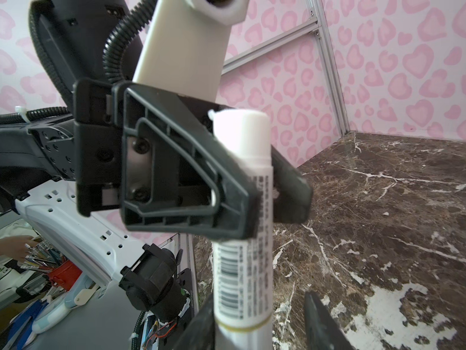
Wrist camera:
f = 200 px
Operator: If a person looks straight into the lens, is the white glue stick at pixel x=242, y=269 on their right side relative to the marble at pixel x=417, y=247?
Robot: yes
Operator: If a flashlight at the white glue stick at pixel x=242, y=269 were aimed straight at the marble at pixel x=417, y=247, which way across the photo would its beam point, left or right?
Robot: right
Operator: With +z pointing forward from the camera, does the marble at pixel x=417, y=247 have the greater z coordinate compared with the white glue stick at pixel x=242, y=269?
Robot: yes
